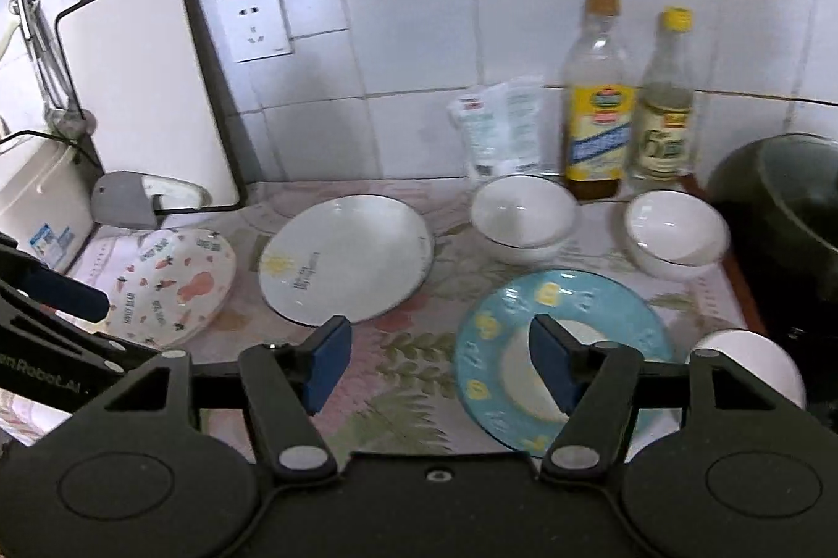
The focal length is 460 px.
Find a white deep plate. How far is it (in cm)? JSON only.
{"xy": [354, 257], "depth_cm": 50.1}
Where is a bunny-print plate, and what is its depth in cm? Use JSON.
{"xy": [172, 291], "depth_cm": 51.7}
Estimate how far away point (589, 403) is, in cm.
7.1
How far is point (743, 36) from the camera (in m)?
0.44
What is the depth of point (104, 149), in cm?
57.8
